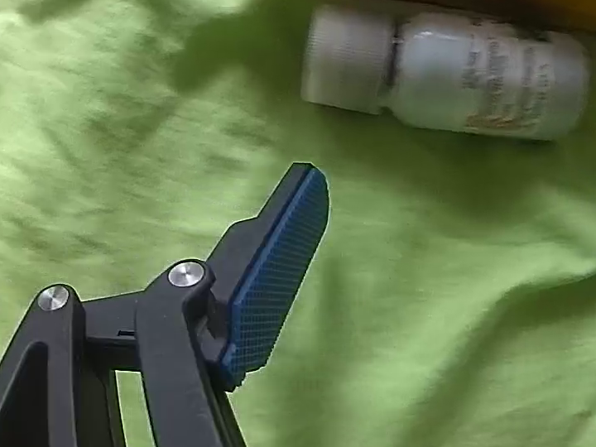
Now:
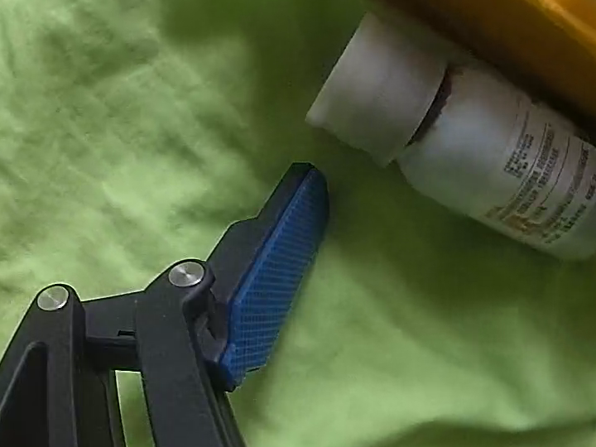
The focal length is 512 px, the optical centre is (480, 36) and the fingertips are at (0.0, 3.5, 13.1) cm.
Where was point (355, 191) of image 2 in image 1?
[368, 138]
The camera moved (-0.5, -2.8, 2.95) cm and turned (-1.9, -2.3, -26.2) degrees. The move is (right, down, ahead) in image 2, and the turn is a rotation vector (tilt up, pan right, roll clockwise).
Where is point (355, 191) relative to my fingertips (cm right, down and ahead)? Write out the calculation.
In image 1: (368, 138)
Lens distortion: small
With the camera's turn undone = (368, 138) rotated by (1.9, 2.3, 26.2) degrees = (360, 66)
Shift in y = 66 - 191 = -125 px
Pixels from centre = 66 - 36 = 30 px
Depth = (focal length * move down - pixels from centre * move ahead) / shift = (512 * (-2.8) - 30 * 2.95) / (-125) = (-1433.6 - 88.5) / (-125) = -1522.1 / (-125) = 12.2 cm
Right of the camera ≈ -3.2 cm
Down from the camera ≈ 3.9 cm
From the fingertips = (right, down, depth) - fingertips = (-3.2, 3.9, 12.2) - (0.0, 3.5, 13.1) = (-3.2, 0.4, -0.9) cm
Between the fingers? maybe
